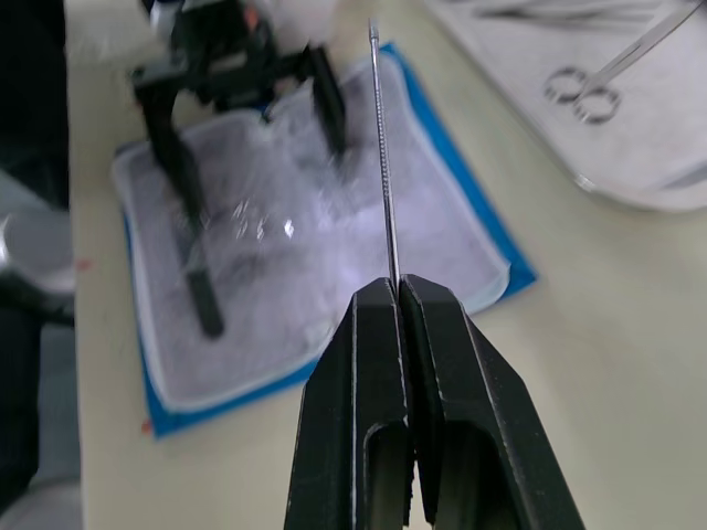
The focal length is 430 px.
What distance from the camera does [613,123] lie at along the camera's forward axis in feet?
0.787

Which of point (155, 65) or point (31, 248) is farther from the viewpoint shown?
point (31, 248)

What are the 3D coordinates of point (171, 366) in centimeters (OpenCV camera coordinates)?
(-8.1, 4.7, 19.4)

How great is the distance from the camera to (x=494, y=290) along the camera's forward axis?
0.638ft

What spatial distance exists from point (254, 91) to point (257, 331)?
13.6 cm

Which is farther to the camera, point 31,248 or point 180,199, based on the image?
point 31,248

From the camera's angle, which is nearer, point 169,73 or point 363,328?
point 363,328

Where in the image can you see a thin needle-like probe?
(383, 155)

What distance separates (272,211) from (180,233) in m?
0.050

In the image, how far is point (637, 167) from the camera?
225 mm

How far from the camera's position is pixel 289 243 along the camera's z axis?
21.7 centimetres

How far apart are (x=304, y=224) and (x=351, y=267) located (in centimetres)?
3.6

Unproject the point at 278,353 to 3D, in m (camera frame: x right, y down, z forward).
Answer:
(-0.033, 0.041, 0.193)

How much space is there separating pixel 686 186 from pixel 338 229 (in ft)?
0.588

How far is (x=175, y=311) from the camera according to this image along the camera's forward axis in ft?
0.675

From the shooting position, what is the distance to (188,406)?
0.185m

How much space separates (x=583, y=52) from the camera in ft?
0.870

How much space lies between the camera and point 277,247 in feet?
0.712
